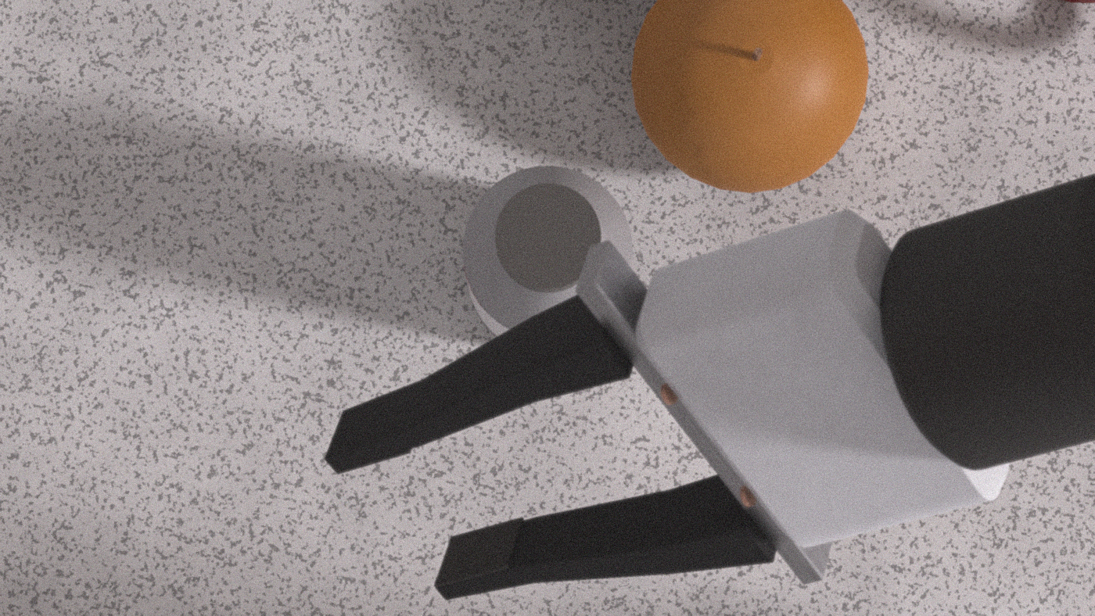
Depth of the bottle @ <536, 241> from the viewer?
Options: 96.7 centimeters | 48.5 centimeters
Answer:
96.7 centimeters
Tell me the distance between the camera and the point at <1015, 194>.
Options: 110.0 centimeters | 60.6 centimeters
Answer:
110.0 centimeters
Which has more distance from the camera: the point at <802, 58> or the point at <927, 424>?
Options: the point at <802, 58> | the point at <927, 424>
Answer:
the point at <802, 58>
